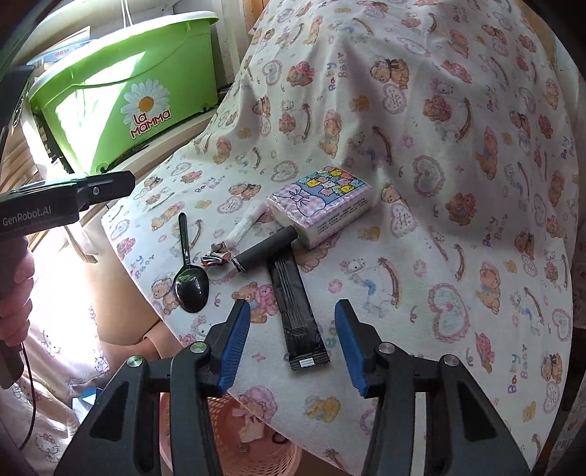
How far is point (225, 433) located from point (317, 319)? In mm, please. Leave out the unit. 490
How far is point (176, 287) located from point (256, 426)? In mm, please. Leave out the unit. 439
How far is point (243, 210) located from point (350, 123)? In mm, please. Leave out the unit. 130
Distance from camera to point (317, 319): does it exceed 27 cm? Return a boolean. false
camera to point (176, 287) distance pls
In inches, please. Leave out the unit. 6.0
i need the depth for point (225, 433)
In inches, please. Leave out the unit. 14.7
